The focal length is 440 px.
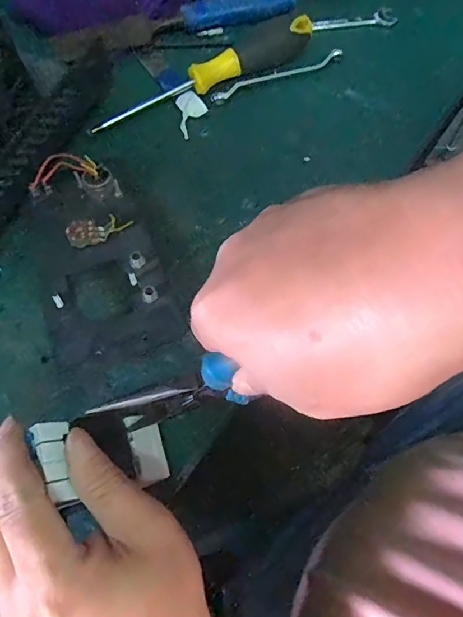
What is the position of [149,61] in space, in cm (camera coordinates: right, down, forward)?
(-7.3, -22.2, 39.6)

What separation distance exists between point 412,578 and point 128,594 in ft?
0.524

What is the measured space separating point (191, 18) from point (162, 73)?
0.059 metres

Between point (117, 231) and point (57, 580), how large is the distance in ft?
0.713

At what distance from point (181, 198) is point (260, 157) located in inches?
2.92

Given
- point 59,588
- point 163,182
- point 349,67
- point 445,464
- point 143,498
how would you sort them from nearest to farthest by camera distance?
point 59,588, point 143,498, point 445,464, point 163,182, point 349,67

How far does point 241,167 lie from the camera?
0.355 m

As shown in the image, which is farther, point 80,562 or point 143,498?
point 143,498

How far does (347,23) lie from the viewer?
16.09 inches

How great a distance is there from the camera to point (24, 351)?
299 mm

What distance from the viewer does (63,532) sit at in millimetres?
177

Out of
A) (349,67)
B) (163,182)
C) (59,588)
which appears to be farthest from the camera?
(349,67)

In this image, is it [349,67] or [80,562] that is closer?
[80,562]

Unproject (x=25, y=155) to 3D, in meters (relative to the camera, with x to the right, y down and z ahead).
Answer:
(-0.145, -0.107, 0.310)

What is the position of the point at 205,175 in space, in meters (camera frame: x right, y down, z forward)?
(-0.021, -0.107, 0.354)

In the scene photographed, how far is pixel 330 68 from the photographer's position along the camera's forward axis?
38.6 cm

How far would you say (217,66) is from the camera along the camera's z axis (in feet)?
1.215

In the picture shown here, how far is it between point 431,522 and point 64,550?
0.213m

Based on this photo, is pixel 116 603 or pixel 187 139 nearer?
pixel 116 603

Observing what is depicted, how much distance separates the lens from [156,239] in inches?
12.54

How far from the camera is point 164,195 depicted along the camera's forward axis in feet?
1.127

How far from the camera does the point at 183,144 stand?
0.365m

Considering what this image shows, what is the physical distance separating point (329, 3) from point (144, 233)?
1.009 ft
